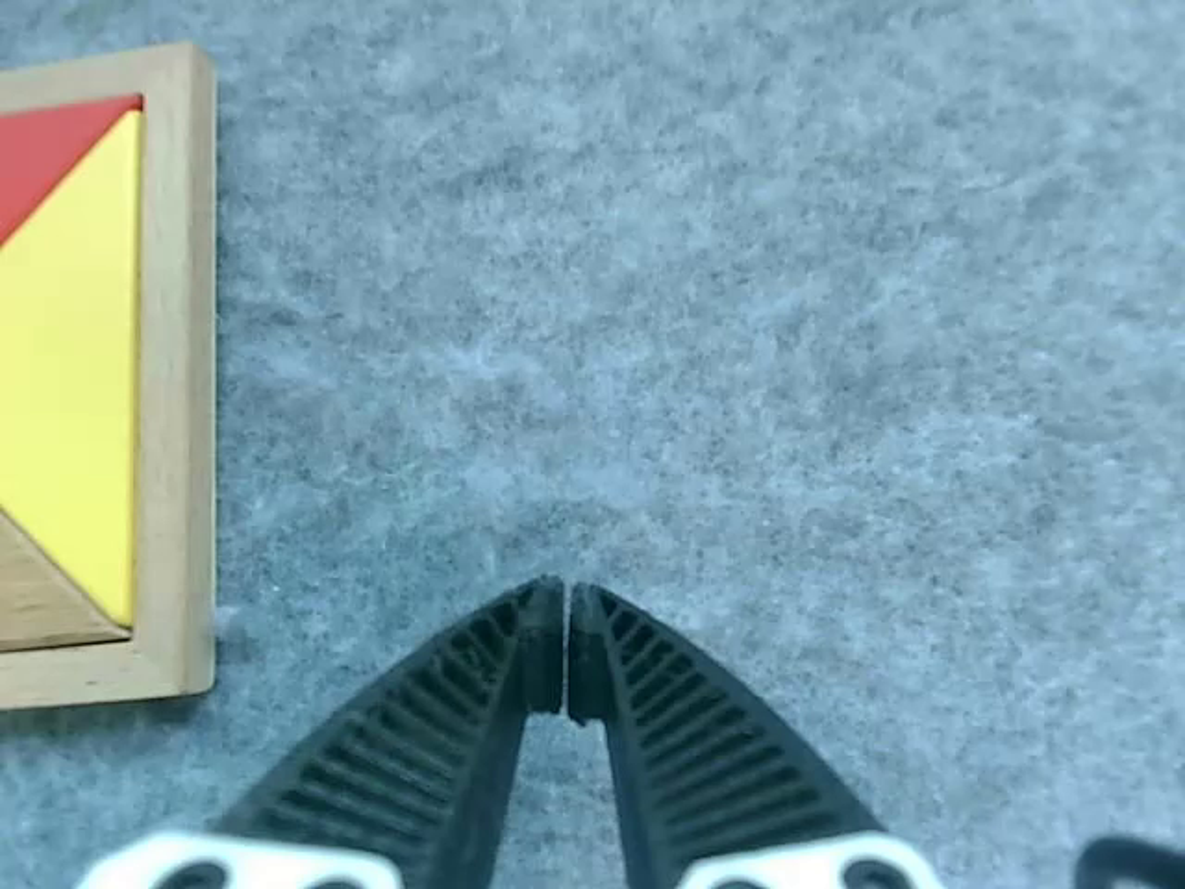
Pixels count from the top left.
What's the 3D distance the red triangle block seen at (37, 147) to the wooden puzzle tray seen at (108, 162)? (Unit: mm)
15
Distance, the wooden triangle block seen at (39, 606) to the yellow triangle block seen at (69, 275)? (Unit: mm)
57
